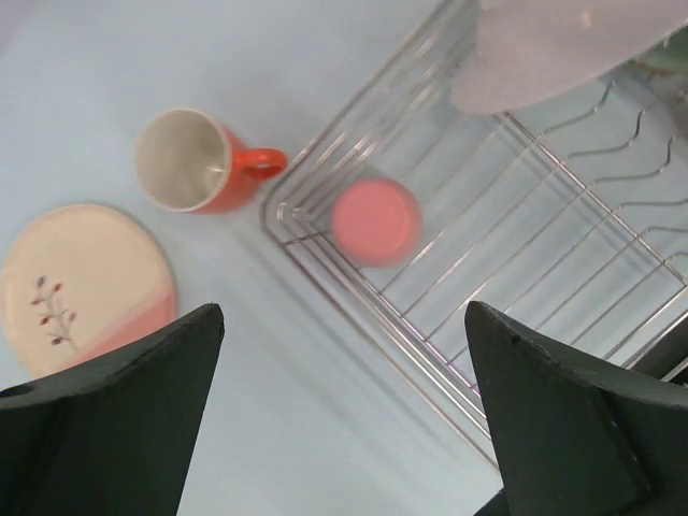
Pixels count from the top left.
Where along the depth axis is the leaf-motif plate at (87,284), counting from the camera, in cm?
It's about 45.0cm away.
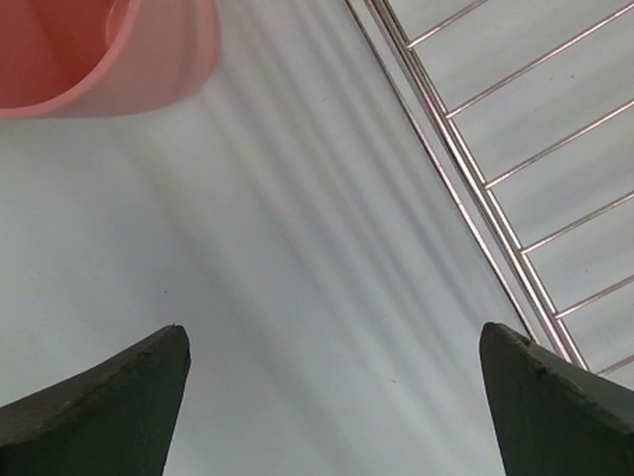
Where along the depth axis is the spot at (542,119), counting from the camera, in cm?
It's about 22.4cm away.
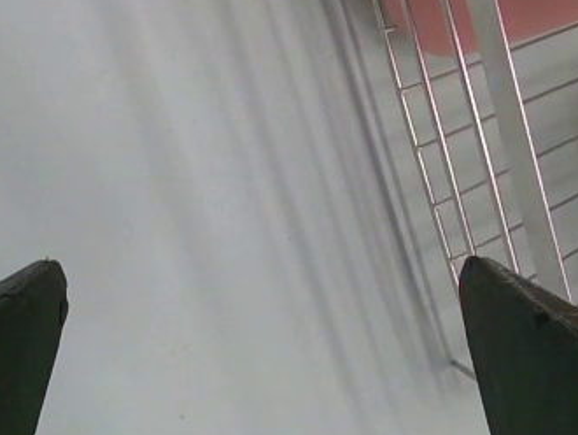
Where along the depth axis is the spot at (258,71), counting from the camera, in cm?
It's about 31.7cm away.
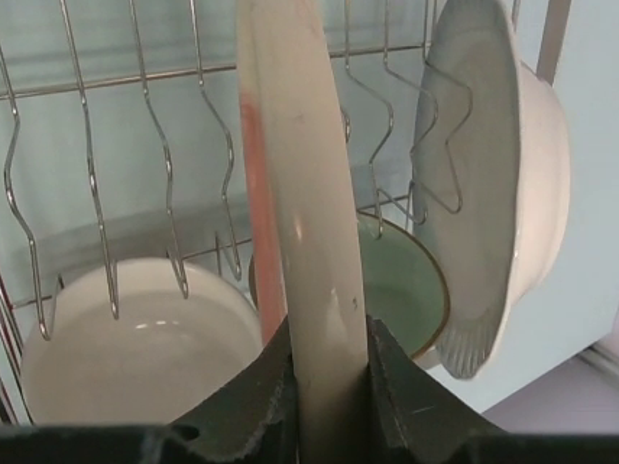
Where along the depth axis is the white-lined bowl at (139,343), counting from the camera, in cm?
It's about 30.9cm away.
